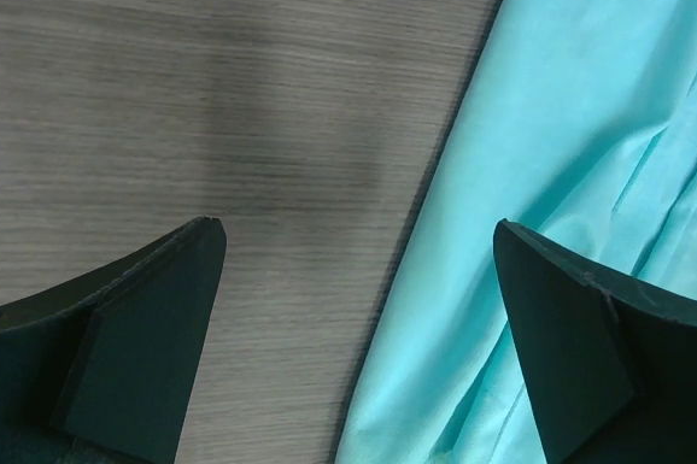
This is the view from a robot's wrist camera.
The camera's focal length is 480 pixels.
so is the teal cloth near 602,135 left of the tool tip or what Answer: nope
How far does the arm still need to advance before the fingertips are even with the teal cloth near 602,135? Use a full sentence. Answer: Counting only the direction the gripper points, the teal cloth near 602,135 is ahead of the jaw tips by 7.2 cm.
